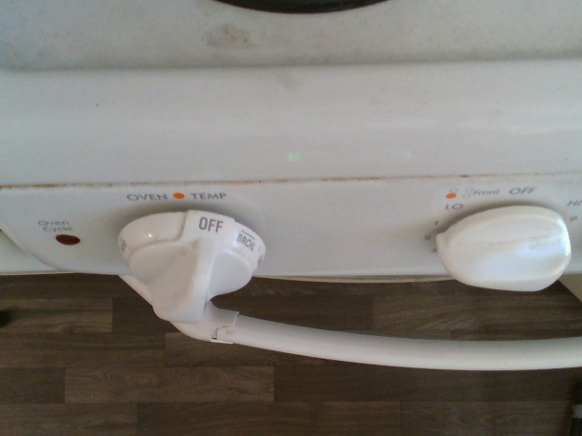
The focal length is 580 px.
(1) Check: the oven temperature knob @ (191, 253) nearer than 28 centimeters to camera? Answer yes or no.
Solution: Yes
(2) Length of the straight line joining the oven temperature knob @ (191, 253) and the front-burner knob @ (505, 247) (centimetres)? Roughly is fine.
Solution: 12 centimeters
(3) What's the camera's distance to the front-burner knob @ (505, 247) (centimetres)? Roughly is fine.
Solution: 23 centimeters
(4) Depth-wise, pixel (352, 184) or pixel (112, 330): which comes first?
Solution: Pixel (352, 184)
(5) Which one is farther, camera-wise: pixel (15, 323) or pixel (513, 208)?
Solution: Pixel (15, 323)
